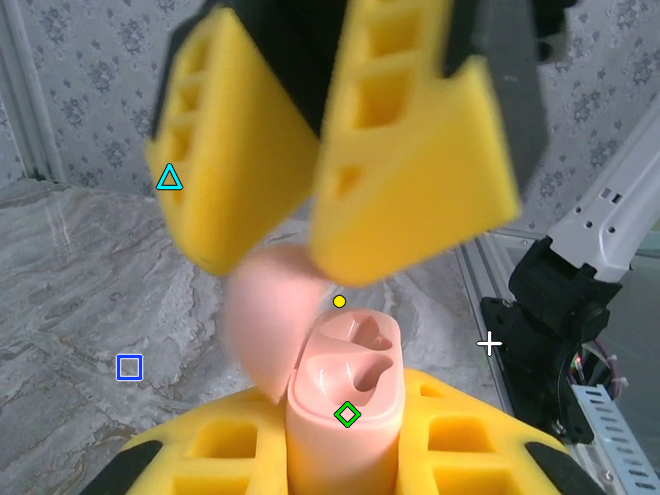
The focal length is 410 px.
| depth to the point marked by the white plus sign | 47.0 centimetres. |
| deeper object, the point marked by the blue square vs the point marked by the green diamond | The point marked by the blue square. |
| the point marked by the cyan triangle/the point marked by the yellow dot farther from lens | The point marked by the yellow dot. |
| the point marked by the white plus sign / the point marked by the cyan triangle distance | 46.6 centimetres. |
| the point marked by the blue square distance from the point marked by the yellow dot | 24.2 centimetres. |
